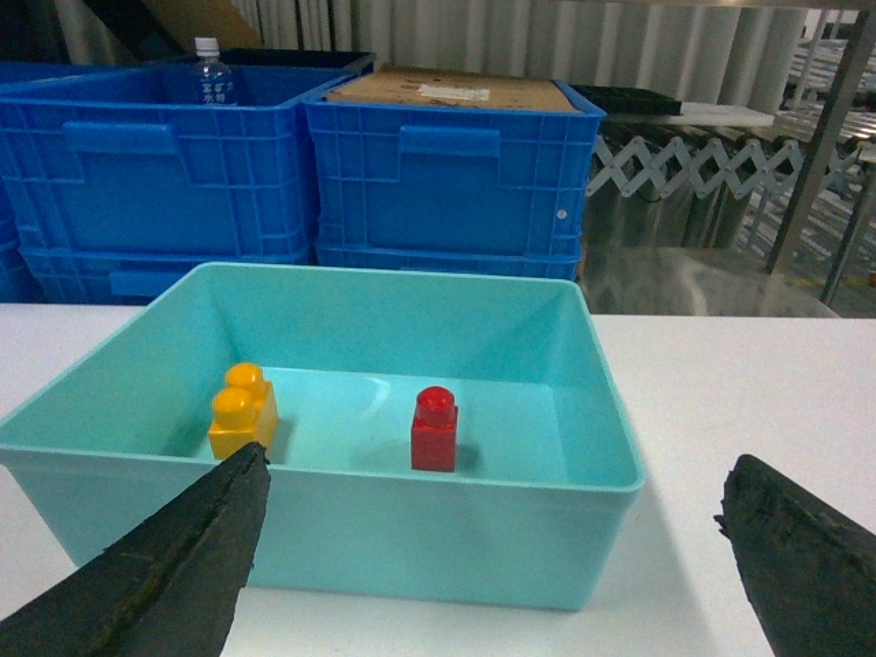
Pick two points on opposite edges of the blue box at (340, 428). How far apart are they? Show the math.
True size: about 30.8 cm
Edges: (23, 405), (639, 451)
Apparent size = sqrt((639 - 23)^2 + (451 - 405)^2) = 618 px
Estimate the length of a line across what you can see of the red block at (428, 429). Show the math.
True size: about 3.0 cm
Edges: (411, 429), (456, 429)
Apparent size = 456 - 411 = 45 px
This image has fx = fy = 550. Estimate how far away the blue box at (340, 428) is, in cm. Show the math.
Depth = focal length * true size / apparent size = 550 * 30.8 / 618 = 27.4 cm
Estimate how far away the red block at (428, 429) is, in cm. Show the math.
Depth = focal length * true size / apparent size = 550 * 3.0 / 45 = 36.7 cm
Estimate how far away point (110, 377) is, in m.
0.34
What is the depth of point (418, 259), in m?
0.63
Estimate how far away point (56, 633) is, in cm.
6.1
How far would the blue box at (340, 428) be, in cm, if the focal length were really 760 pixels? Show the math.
Depth = focal length * true size / apparent size = 760 * 30.8 / 618 = 37.9 cm
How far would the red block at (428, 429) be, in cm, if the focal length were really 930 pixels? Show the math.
Depth = focal length * true size / apparent size = 930 * 3.0 / 45 = 62.0 cm
